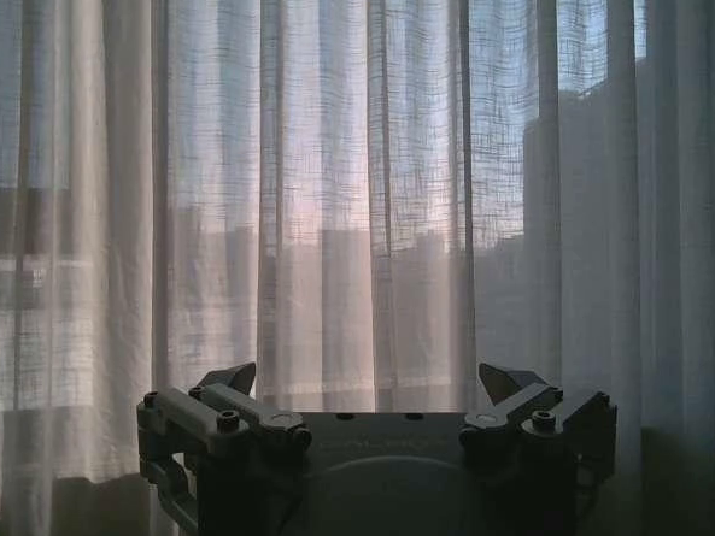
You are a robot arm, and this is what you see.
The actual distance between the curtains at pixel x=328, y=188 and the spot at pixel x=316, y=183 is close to 0.023 meters.
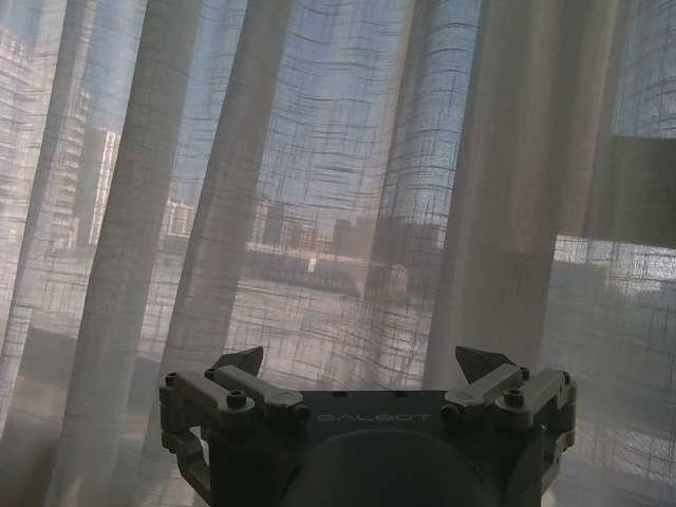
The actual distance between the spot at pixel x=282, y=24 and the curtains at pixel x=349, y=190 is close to 0.199 meters.
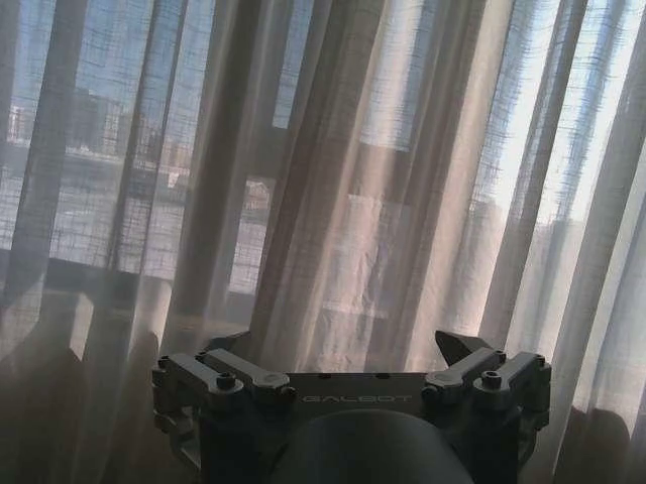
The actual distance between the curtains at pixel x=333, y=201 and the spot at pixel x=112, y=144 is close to 0.481 meters.
